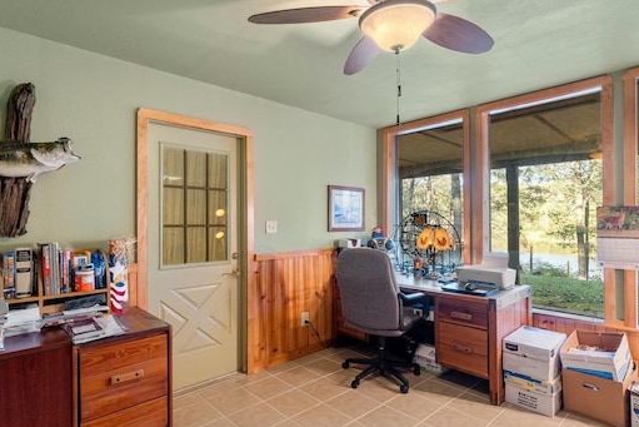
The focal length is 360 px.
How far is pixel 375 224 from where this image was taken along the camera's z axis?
417 cm

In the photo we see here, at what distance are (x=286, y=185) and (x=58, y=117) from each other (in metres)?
1.73

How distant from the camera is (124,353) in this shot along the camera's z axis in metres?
1.75

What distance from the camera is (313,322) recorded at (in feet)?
11.3

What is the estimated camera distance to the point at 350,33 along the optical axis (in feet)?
6.87

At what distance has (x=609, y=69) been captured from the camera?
262 centimetres

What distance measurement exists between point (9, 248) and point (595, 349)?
3749 mm

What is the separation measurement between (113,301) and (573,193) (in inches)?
134

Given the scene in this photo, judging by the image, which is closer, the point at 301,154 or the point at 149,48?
the point at 149,48

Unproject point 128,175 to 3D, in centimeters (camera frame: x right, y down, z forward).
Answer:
(-128, -25, 240)

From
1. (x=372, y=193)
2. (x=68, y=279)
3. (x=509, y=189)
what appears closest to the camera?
(x=68, y=279)

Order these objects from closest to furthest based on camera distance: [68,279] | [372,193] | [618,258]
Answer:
[68,279], [618,258], [372,193]

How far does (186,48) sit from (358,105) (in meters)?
1.62

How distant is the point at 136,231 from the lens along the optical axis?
2.41 metres

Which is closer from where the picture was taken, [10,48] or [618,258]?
[10,48]

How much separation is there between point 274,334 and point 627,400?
2.47 meters

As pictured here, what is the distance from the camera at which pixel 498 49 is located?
2.30 meters

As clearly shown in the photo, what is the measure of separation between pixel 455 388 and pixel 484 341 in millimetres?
479

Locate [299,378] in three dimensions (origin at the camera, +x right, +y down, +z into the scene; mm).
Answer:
(-163, 1342, 2874)

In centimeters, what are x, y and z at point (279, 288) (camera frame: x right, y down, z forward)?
(-36, 67, 319)

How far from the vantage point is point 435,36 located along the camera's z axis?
64.9 inches

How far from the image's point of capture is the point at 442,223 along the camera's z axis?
3.61m

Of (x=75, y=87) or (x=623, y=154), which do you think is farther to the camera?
(x=623, y=154)
